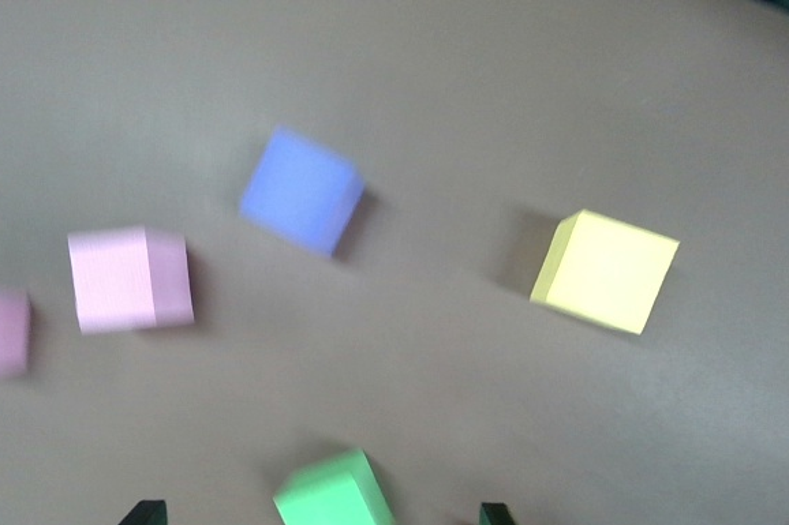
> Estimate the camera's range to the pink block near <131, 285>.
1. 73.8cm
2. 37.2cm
2
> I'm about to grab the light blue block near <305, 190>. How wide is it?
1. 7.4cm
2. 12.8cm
1
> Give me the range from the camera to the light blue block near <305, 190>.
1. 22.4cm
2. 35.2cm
2
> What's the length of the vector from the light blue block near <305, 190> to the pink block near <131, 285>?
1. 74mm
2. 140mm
2
